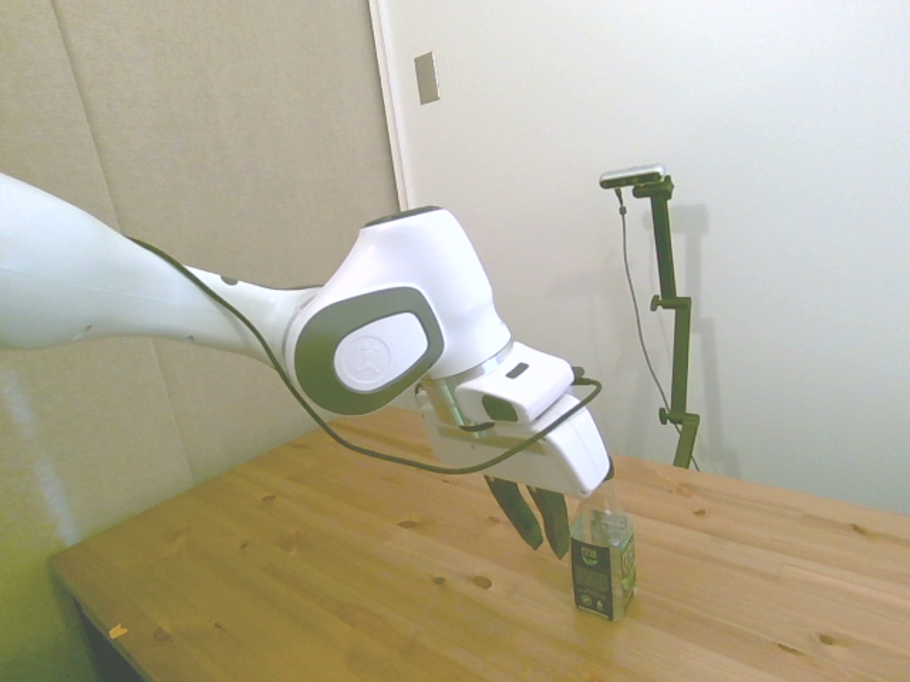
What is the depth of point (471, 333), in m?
0.44
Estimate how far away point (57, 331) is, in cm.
34.5
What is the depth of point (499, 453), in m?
0.49
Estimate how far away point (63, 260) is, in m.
0.33
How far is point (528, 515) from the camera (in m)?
0.55
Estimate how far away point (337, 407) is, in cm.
40.1
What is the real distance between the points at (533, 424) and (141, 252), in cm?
31.7
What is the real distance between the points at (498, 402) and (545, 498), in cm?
11.8
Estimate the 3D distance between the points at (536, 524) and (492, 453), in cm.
11.0
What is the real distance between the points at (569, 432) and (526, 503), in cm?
15.7
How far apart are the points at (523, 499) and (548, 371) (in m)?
0.17
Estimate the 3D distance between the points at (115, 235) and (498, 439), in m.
0.33
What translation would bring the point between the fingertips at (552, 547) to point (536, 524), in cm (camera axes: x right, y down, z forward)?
-1.3, -1.8, 1.2
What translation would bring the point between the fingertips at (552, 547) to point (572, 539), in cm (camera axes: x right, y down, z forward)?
1.4, -1.6, -2.3
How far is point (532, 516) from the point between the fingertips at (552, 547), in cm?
3.4
